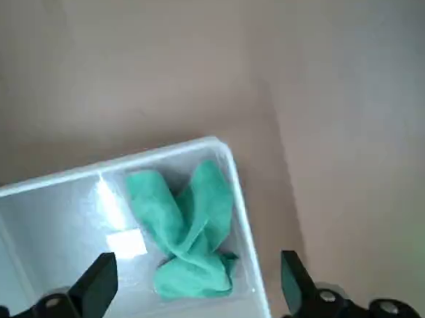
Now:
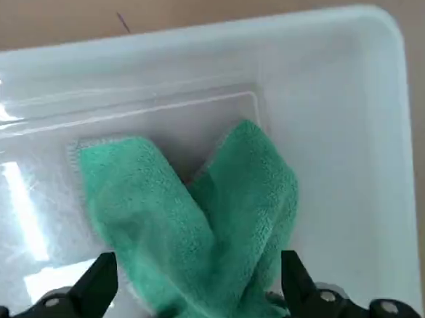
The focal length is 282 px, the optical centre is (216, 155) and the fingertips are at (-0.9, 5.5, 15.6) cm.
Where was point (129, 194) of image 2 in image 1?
[147, 198]
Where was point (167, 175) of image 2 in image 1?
[164, 192]
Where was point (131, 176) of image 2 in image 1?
[148, 189]
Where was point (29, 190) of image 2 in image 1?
[113, 195]
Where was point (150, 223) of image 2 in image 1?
[155, 214]
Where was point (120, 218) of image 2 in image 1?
[143, 210]
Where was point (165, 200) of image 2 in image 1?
[163, 204]
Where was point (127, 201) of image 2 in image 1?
[146, 202]
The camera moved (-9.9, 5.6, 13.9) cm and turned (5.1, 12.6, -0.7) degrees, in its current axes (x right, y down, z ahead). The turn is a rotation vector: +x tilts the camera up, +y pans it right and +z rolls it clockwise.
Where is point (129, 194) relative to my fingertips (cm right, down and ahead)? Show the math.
Match in image 1: (147, 198)
Lens distortion: small
Corrected for the turn = (147, 198) rotated by (-5.1, -12.6, 0.7) degrees = (73, 228)
Shift in x = 73 − 129 = -56 px
Pixels from centre = 73 − 216 = -143 px
Depth = (focal length × move right − pixels from centre × move ahead) ÷ shift = (282 × (-9.9) − (-143) × 13.9) ÷ (-56) = (-2791.8 − (-1987.7)) ÷ (-56) = -804.1 ÷ (-56) = 14.4 cm
Right of the camera = (x − centre x) × depth ÷ focal length = (129 − 216) × 14.4 ÷ 282 = -4.4 cm
Down from the camera = (y − centre y) × depth ÷ focal length = (194 − 155) × 14.4 ÷ 282 = 2.0 cm
Offset = (right, down, depth) − fingertips = (-4.4, 2.0, 14.4) − (-0.9, 5.5, 15.6) = (-3.5, -3.5, -1.2) cm
Between the fingers? no
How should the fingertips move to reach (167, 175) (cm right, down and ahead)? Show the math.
Match in image 1: (164, 192)
Lens distortion: small
Corrected for the turn = (164, 192) rotated by (-5.1, -12.6, 0.7) degrees = (94, 220)
Shift in x = 94 − 167 = -73 px
Pixels from centre = 94 − 216 = -122 px
Depth = (focal length × move right − pixels from centre × move ahead) ÷ shift = (282 × (-9.9) − (-122) × 13.9) ÷ (-73) = (-2791.8 − (-1695.8)) ÷ (-73) = -1096 ÷ (-73) = 15.0 cm
Right of the camera = (x − centre x) × depth ÷ focal length = (167 − 216) × 15.0 ÷ 282 = -2.6 cm
Down from the camera = (y − centre y) × depth ÷ focal length = (175 − 155) × 15.0 ÷ 282 = 1.1 cm
Offset = (right, down, depth) − fingertips = (-2.6, 1.1, 15.0) − (-0.9, 5.5, 15.6) = (-1.7, -4.4, -0.6) cm
Between the fingers? no
